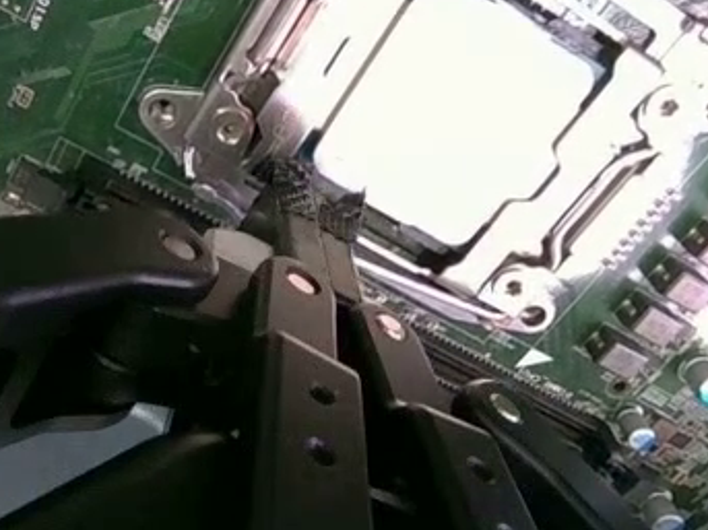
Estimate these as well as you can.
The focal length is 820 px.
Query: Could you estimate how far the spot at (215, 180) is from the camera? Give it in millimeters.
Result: Approximately 162 mm.
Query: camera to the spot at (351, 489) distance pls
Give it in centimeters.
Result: Its depth is about 7.9 cm.
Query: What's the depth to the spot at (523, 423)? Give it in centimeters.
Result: About 12.0 cm.
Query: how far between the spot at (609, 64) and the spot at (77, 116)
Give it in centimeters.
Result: I get 10.1 cm.
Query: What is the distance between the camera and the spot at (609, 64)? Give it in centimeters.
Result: It's 15.9 cm away.
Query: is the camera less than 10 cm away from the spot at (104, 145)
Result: no
